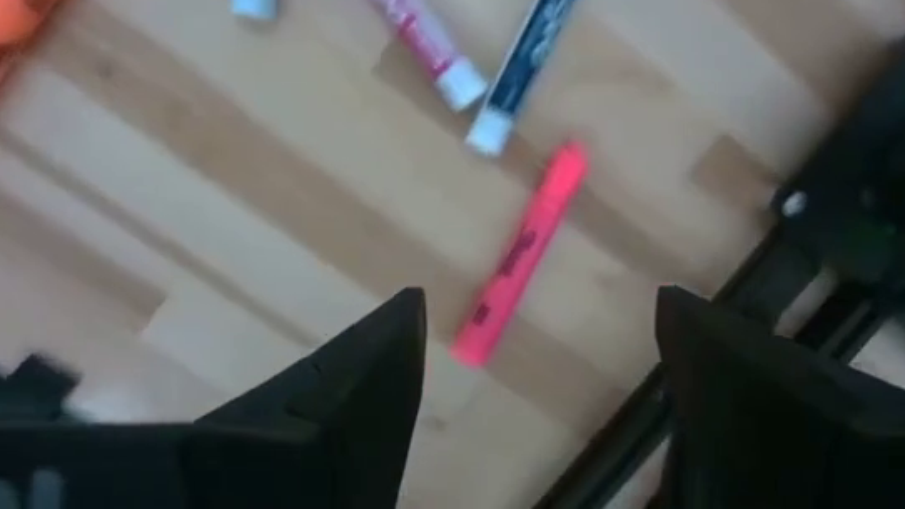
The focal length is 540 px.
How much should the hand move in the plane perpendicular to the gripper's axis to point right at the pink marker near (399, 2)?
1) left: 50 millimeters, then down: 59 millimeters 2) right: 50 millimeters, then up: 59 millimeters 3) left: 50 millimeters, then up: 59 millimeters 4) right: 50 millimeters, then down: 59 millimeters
3)
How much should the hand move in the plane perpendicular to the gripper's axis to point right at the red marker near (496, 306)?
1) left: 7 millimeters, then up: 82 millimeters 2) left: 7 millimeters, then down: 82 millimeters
2)
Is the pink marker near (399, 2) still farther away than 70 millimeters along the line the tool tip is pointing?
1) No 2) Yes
2)
